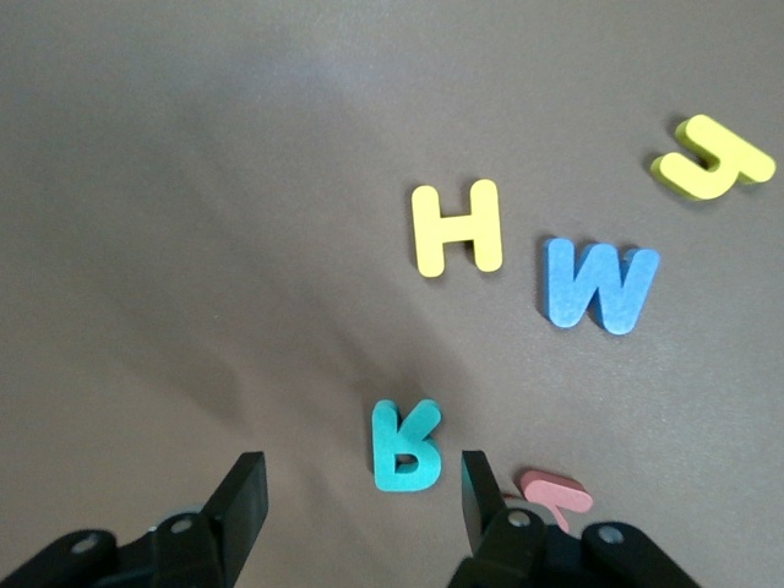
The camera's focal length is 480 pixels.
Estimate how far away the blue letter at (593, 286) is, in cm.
16.6
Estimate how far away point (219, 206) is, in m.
0.176
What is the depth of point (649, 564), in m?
0.094
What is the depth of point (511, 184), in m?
0.170
